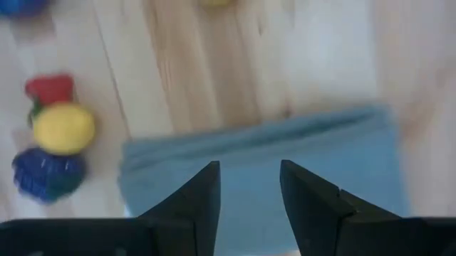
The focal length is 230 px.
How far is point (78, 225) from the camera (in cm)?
3.5
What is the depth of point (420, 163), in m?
0.189
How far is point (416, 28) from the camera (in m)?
0.173
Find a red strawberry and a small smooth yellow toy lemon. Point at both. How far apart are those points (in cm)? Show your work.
Red strawberry: pixel (48, 88), depth ≈ 20.1 cm
Small smooth yellow toy lemon: pixel (64, 124), depth ≈ 19.1 cm
Gap in the image plane ≈ 3.8 cm
Depth gap = 20.1 - 19.1 = 1.0 cm
Distance = sqrt(gap in the image plane^2 + depth gap^2) = sqrt(3.8^2 + 1.0^2) = 3.9 cm
